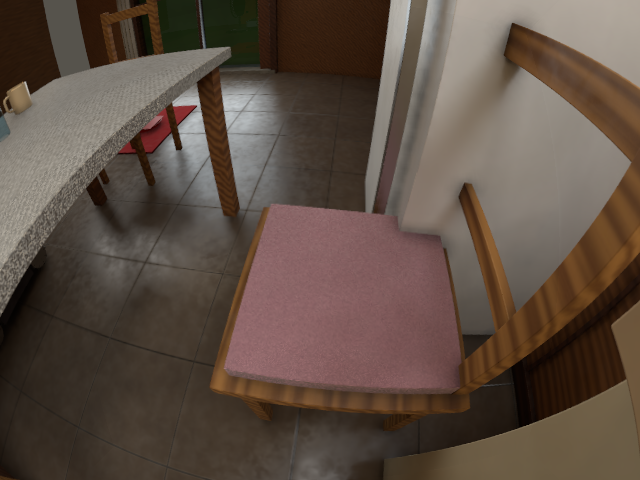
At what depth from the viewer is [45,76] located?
336.8 centimetres

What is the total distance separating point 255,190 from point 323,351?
3.927ft

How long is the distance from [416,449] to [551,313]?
76.1cm

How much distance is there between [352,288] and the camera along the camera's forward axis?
0.56 m

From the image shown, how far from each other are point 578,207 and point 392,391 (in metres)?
0.60

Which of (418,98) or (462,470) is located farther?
(418,98)

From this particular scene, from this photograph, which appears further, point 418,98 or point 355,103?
point 355,103

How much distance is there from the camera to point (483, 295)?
82.8cm

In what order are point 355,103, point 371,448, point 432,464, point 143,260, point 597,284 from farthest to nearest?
point 355,103 > point 143,260 > point 371,448 > point 432,464 > point 597,284

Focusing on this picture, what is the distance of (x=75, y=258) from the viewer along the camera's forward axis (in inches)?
46.31

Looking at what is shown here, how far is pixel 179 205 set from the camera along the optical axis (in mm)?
1446

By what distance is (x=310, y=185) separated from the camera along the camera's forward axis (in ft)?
5.18

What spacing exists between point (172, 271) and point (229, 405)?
2.010 feet

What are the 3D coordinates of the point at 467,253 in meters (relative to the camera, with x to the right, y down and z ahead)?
(0.367, 0.034, 0.699)

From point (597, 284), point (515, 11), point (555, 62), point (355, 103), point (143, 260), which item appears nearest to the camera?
point (597, 284)

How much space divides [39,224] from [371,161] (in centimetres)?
129.8

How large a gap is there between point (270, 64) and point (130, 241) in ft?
8.11

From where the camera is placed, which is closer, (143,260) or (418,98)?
(418,98)

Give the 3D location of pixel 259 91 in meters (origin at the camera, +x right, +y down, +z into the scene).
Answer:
(-0.552, -1.356, 2.523)

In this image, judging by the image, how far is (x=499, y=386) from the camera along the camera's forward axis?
878 millimetres

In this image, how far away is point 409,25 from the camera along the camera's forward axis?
1.407 ft

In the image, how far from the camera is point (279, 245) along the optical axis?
0.63 m

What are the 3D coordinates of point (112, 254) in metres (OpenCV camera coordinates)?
(-0.980, 0.068, 1.210)
